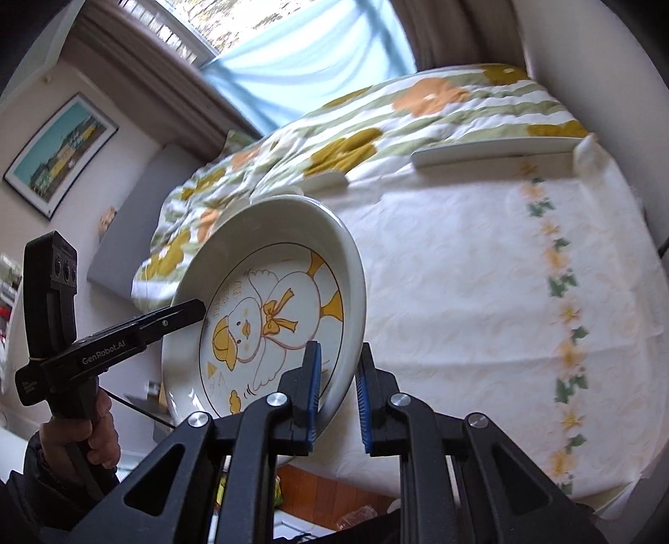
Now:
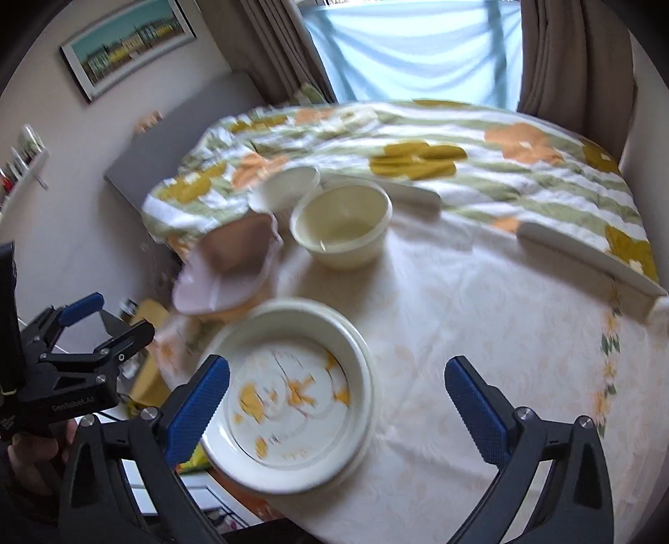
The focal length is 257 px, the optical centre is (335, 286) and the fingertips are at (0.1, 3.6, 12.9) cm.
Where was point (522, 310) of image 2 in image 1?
[437, 220]
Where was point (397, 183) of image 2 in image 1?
[310, 178]
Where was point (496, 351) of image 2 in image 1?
[424, 259]
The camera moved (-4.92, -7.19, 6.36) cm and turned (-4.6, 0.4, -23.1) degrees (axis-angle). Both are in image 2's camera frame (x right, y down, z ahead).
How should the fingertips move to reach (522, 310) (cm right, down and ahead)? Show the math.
Same point in image 1: (437, 220)
Lens distortion: too large to triangulate
Depth ≈ 21.4 cm
Right of the camera ≈ 19.4 cm
Down from the camera ≈ 2.5 cm
From the fingertips = (right, down, depth) - fingertips = (19.4, 2.5, 21.4) - (0.1, 3.6, 12.9) = (19.3, -1.1, 8.5) cm
Would closing now pinch that exact spot? no
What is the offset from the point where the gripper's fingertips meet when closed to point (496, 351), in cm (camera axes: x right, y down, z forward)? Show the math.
Same point in image 1: (424, 259)
Lens distortion: too large to triangulate
Depth ≈ 20.4 cm
Right of the camera ≈ 15.3 cm
Down from the camera ≈ 6.2 cm
From the fingertips = (right, down, depth) - fingertips = (15.3, 6.2, 20.4) - (0.1, 3.6, 12.9) = (15.2, 2.6, 7.5) cm
Would closing now pinch that exact spot? no
